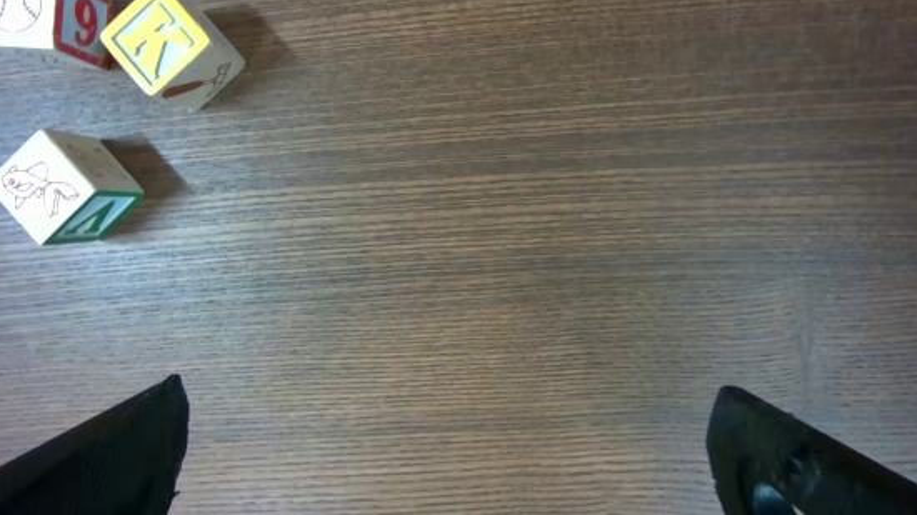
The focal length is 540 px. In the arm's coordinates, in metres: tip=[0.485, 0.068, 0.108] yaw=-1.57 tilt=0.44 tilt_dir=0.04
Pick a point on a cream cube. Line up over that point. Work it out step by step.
Cream cube: pixel (40, 12)
Going straight down, the gripper lands at: (455, 306)
Error right in the image ≈ -0.147 m
Error up in the image ≈ 0.106 m
Image right, in the arm's axes = (cos(yaw), sin(yaw)) = (cos(-1.57), sin(-1.57)) = (0.001, -1.000)
Image up, in the arm's axes = (-sin(yaw), cos(yaw)) = (1.000, 0.001)
Move = error right · image right + error up · image up = -0.147 · (0.001, -1.000) + 0.106 · (1.000, 0.001) = (0.106, 0.147) m
New position = tip + move = (0.485, 0.068) + (0.106, 0.147) = (0.591, 0.215) m
Length of the move = √(0.106² + 0.147²) = 0.181 m
Lined up already (within 0.02 m)? 0.181 ≥ 0.02, so no
